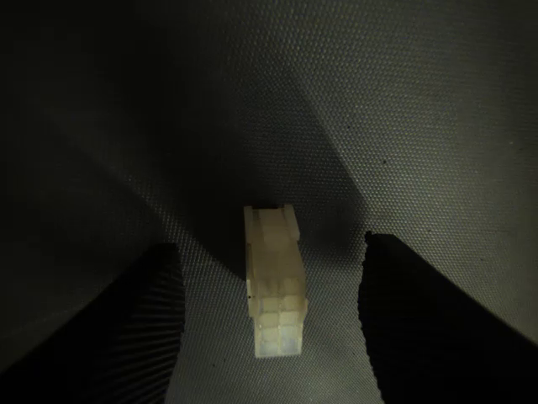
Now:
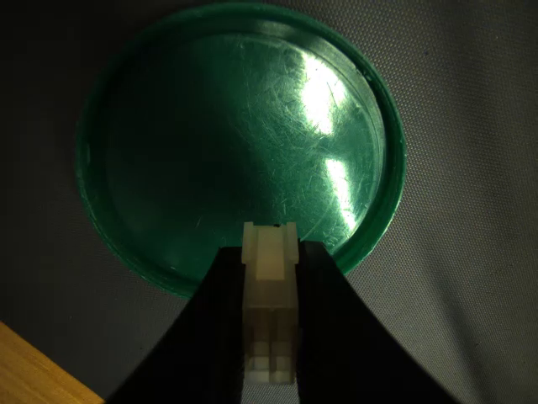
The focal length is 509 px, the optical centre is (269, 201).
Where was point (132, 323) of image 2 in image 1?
out of view
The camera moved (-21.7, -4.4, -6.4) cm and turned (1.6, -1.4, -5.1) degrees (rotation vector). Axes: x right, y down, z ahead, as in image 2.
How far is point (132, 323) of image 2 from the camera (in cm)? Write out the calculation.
Same point in image 1: out of view, so can't triangulate
Estimated depth ≈ 19.2 cm
